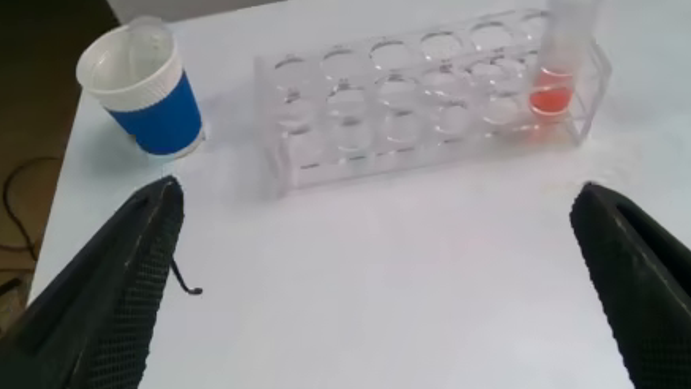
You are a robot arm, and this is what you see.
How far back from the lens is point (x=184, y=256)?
The depth is 37.9cm.
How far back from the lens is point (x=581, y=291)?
The depth is 32.9cm.
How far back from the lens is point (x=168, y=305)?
The depth is 35.8cm.
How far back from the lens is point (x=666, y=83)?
The depth is 41.4cm.
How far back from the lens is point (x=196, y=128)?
The depth is 43.1cm.
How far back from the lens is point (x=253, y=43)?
The depth is 50.8cm.
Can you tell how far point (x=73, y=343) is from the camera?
Point (x=73, y=343) sits about 7.3cm away.
